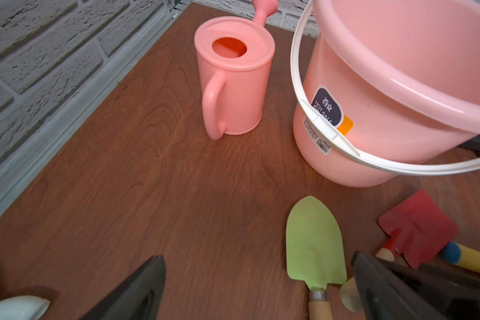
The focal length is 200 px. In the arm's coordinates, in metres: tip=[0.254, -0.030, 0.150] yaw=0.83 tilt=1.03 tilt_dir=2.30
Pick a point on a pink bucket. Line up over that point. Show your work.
Pink bucket: pixel (425, 74)
Spot straight below the gripper: (238, 270)
Offset right in the picture ≈ 0.219 m
Offset up in the picture ≈ 0.202 m
Picture right, in the arm's axes = (cos(yaw), sin(yaw)) = (cos(0.83), sin(0.83)) = (0.675, 0.738)
Picture up, in the arm's axes = (-sin(yaw), cos(yaw)) = (-0.738, 0.675)
Move = offset right × picture right + offset up × picture up = 0.219 × (0.675, 0.738) + 0.202 × (-0.738, 0.675) = (-0.001, 0.298) m
New position = tip + move = (0.254, -0.030) + (-0.001, 0.298) = (0.253, 0.268) m
Distance to move = √((-0.001)² + 0.298²) = 0.298 m
Lined up already (within 0.02 m)? 0.298 ≥ 0.02, so no
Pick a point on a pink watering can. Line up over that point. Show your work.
Pink watering can: pixel (234, 45)
Spot straight below the gripper: (238, 270)
Offset right in the picture ≈ -0.026 m
Offset up in the picture ≈ 0.224 m
Picture right, in the arm's axes = (cos(yaw), sin(yaw)) = (cos(0.83), sin(0.83)) = (0.675, 0.738)
Picture up, in the arm's axes = (-sin(yaw), cos(yaw)) = (-0.738, 0.675)
Move = offset right × picture right + offset up × picture up = -0.026 × (0.675, 0.738) + 0.224 × (-0.738, 0.675) = (-0.183, 0.132) m
New position = tip + move = (0.254, -0.030) + (-0.183, 0.132) = (0.071, 0.102) m
Distance to move = √((-0.183)² + 0.132²) = 0.226 m
Lined up already (within 0.02 m)? 0.226 ≥ 0.02, so no
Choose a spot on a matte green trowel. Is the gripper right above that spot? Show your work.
Matte green trowel: pixel (313, 238)
Spot straight below the gripper: (238, 270)
Offset right in the picture ≈ 0.091 m
Offset up in the picture ≈ 0.033 m
Picture right, in the arm's axes = (cos(yaw), sin(yaw)) = (cos(0.83), sin(0.83)) = (0.675, 0.738)
Picture up, in the arm's axes = (-sin(yaw), cos(yaw)) = (-0.738, 0.675)
Move = offset right × picture right + offset up × picture up = 0.091 × (0.675, 0.738) + 0.033 × (-0.738, 0.675) = (0.037, 0.089) m
New position = tip + move = (0.254, -0.030) + (0.037, 0.089) = (0.291, 0.059) m
Distance to move = √(0.037² + 0.089²) = 0.096 m
Lined up (within 0.02 m)? 0.096 ≥ 0.02, so no
